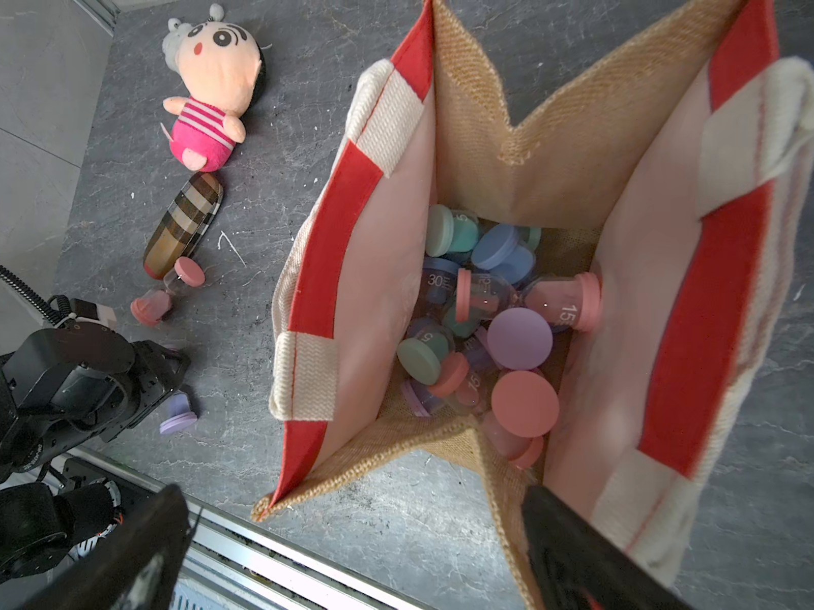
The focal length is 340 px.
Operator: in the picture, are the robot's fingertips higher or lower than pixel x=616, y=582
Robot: higher
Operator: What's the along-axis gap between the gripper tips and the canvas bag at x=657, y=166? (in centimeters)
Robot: 12.3 centimetres
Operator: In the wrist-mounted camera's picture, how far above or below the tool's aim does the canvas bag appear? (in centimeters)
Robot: 6.9 centimetres up
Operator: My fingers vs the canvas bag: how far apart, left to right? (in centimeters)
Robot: 14.9 centimetres to the right
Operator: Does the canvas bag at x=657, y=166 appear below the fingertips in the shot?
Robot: no
